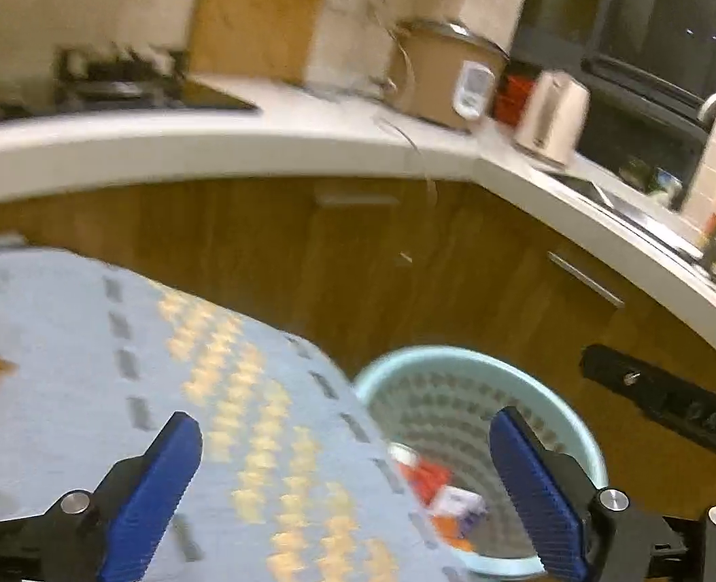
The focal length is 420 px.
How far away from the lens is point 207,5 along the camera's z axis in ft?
2.380

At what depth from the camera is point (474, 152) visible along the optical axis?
0.687 metres

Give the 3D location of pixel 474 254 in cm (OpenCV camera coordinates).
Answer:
(21.3, -6.8, 74.8)

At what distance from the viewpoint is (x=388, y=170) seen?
0.571 metres

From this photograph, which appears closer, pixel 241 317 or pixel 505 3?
pixel 241 317

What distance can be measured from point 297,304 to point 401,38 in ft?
2.119

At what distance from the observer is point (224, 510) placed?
182 millimetres

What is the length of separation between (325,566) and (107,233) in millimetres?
373

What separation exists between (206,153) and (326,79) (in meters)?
0.793

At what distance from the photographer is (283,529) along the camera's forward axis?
0.601 feet

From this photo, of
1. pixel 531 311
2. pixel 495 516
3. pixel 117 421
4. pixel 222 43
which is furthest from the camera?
pixel 222 43

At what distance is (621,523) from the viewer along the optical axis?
58 millimetres

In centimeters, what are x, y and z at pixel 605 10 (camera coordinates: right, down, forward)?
(75.8, -86.2, 89.5)

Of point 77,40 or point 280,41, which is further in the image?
point 280,41

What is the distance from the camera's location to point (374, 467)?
237 millimetres

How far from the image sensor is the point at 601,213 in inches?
23.72

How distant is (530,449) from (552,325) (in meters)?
0.629

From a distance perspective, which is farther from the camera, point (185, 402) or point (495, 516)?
point (495, 516)

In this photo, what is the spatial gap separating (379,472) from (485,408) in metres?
0.287

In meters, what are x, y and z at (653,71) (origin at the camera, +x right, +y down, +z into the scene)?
(0.852, -0.639, 0.859)

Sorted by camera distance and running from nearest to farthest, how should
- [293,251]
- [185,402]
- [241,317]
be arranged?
[185,402]
[241,317]
[293,251]

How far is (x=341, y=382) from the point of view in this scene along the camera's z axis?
29.4 centimetres

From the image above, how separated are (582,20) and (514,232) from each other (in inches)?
36.33
